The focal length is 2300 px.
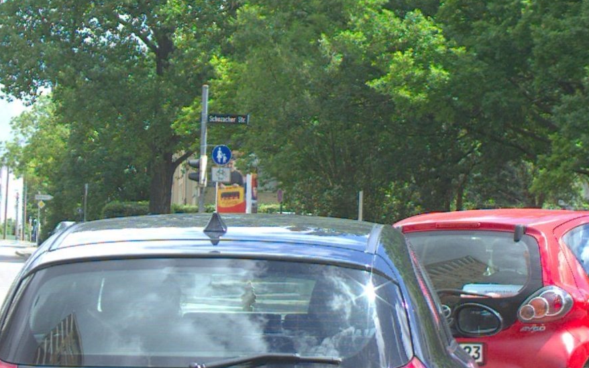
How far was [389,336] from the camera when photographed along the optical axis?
308 inches

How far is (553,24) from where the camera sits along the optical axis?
140ft

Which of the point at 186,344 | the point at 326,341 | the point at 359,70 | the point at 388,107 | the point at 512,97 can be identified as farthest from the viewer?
the point at 388,107

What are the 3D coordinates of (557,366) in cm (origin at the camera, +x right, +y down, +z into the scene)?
(148, 102, 1307)

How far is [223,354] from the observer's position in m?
6.86

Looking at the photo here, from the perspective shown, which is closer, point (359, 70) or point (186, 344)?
point (186, 344)

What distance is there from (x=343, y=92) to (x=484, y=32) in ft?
19.3

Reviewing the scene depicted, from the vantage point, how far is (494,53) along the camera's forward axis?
43861mm

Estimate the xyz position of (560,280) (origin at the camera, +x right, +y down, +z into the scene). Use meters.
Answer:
(1.52, 0.55, 13.25)

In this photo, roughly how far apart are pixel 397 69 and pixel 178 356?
4115 cm

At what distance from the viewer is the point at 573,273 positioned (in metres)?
13.3

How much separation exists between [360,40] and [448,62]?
6.65 feet

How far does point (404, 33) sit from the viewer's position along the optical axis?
147 ft

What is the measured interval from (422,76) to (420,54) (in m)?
0.60

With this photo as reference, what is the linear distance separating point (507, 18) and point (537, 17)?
2.26 meters

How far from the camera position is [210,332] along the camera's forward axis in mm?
6951

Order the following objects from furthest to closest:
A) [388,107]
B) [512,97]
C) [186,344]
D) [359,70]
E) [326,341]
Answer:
[388,107]
[359,70]
[512,97]
[186,344]
[326,341]

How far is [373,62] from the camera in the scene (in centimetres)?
4715

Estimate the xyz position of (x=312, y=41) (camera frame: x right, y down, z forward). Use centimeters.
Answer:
(39, -313, 5097)

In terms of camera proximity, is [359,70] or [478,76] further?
[359,70]

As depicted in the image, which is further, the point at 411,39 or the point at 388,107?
the point at 388,107

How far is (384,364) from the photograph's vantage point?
6561mm

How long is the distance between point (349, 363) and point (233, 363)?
13.2 inches
